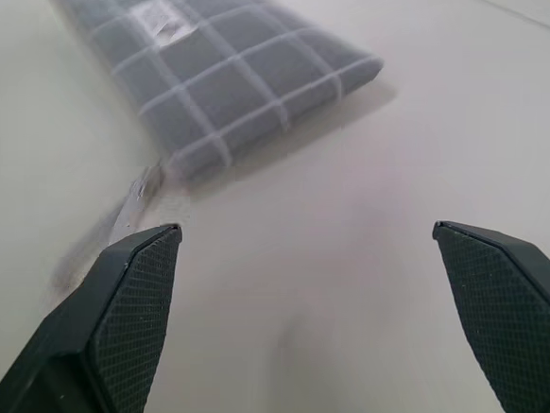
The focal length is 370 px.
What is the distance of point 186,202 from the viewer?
173 mm

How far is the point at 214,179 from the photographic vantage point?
0.18m

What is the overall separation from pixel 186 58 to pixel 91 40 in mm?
67

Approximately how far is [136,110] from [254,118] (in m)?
0.06

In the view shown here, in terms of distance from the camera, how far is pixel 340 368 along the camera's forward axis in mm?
120

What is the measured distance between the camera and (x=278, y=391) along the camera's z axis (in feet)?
0.39

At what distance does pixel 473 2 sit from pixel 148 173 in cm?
26.9

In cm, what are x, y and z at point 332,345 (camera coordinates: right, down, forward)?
(1.9, 4.7, 12.5)

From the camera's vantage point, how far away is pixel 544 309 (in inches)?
2.41

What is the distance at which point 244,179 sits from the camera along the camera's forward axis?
0.18 meters

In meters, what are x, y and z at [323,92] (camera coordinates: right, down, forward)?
(0.024, -0.057, 0.188)

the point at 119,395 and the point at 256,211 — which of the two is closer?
the point at 119,395

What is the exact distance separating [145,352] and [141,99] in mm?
149

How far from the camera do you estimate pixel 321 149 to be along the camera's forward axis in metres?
0.19

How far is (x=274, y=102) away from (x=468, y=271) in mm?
124

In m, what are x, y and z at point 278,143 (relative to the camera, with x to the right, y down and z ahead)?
(0.002, -0.033, 0.196)

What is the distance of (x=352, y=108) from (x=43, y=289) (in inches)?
6.83

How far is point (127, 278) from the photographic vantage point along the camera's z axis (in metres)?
0.07

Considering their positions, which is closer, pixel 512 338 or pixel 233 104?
pixel 512 338

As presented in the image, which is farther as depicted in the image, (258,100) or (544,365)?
(258,100)

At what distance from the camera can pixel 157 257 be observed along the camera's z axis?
8.2cm
